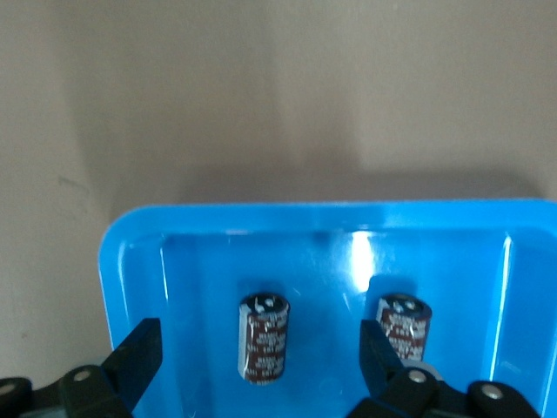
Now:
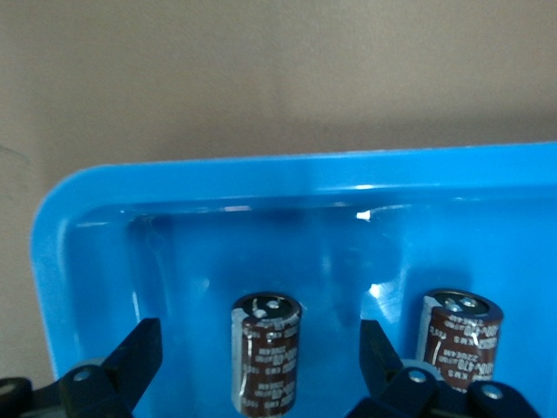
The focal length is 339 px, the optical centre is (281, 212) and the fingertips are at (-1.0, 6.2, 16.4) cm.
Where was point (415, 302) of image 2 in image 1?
[374, 303]
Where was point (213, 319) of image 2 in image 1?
[225, 311]
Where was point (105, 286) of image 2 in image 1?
[147, 286]
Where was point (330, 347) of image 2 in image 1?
[311, 333]
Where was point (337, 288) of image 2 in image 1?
[317, 292]
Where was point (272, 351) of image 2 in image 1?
[268, 336]
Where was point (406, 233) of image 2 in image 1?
[370, 255]
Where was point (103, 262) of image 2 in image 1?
[146, 269]
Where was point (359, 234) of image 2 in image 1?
[335, 255]
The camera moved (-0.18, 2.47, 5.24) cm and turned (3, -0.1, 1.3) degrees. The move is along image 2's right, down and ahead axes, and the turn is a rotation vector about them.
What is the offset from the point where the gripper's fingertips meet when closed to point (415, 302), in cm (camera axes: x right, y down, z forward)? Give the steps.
Same point in image 1: (374, 303)
Lens distortion: small
With the camera's turn undone = (374, 303) rotated by (-3, 0.1, -1.3) degrees = (378, 320)
Parallax in x = 378 - 415 = -37 px
Pixels from centre = 378 - 281 = 97 px
Depth = (focal length · move right - pixels from centre · move ahead) / parallax = (339 · (-0.18) - 97 · 5.24) / (-37) = (-61.02 - 508.28) / (-37) = -569.3 / (-37) = 15.4 cm
Right of the camera = (x - centre x) · depth / focal length = (415 - 281) · 15.4 / 339 = 6.1 cm
Down from the camera = (y - centre y) · depth / focal length = (302 - 212) · 15.4 / 339 = 4.1 cm
From the fingertips = (right, down, depth) - fingertips = (6.1, 4.1, 15.4) - (-1.0, 6.2, 16.4) = (7.1, -2.1, -1.0) cm
Between the fingers? no
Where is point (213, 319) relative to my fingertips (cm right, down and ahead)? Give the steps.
Same point in image 1: (225, 311)
Lens distortion: small
With the camera's turn undone = (225, 311) rotated by (-3, 0.1, -1.3) degrees = (227, 332)
Parallax in x = 227 - 213 = 14 px
Pixels from centre = 227 - 281 = -54 px
Depth = (focal length · move right - pixels from centre · move ahead) / parallax = (339 · (-0.18) - (-54) · 5.24) / 14 = (-61.02 - (-282.96)) / 14 = 221.94 / 14 = 15.9 cm
Right of the camera = (x - centre x) · depth / focal length = (213 - 281) · 15.9 / 339 = -3.2 cm
Down from the camera = (y - centre y) · depth / focal length = (319 - 212) · 15.9 / 339 = 5.0 cm
From the fingertips = (right, down, depth) - fingertips = (-3.2, 5.0, 15.9) - (-1.0, 6.2, 16.4) = (-2.2, -1.2, -0.5) cm
Between the fingers? maybe
